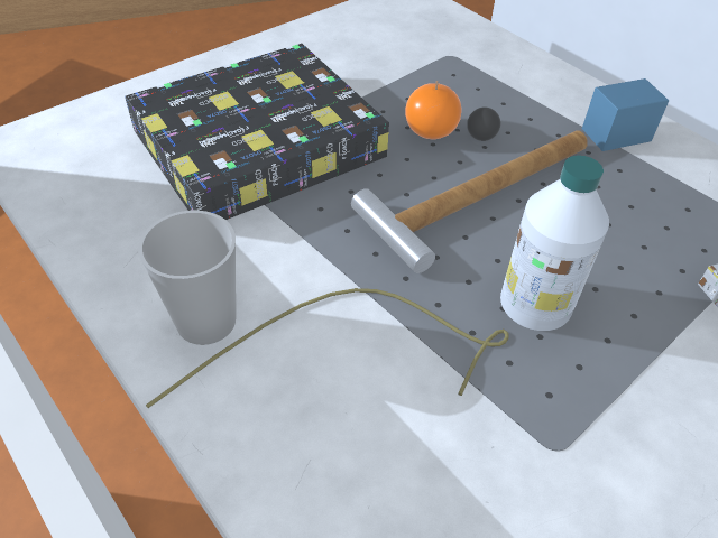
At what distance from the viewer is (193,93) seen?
0.773 metres

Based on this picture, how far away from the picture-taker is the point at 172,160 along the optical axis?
0.691m

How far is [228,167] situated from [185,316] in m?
0.191

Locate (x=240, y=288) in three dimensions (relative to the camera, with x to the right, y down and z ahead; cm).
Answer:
(-11.4, 1.9, 64.5)

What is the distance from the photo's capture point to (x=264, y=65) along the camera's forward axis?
0.816 metres

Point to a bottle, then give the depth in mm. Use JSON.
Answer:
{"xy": [555, 248], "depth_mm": 539}

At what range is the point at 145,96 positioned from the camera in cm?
76.6

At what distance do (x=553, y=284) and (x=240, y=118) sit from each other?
1.278ft

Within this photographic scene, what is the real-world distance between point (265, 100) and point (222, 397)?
0.365 m

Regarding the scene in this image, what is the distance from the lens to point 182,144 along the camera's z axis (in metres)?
0.710

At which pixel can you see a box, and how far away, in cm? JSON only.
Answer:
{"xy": [624, 114], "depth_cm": 76.4}

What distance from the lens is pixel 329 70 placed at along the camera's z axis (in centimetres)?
81.3

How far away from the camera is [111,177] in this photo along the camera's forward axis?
0.748m

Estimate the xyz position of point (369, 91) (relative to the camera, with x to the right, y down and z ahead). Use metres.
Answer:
(0.014, -0.233, 0.875)

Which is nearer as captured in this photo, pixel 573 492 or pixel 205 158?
pixel 573 492

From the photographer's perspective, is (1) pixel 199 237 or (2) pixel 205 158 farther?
(2) pixel 205 158

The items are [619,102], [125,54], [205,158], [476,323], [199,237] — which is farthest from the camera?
[125,54]

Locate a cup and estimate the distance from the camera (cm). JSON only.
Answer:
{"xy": [187, 254], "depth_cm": 59.2}

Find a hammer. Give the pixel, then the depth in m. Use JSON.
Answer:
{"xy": [454, 200], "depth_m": 0.701}

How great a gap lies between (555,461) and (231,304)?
0.981 feet

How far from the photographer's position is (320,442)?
0.539 meters
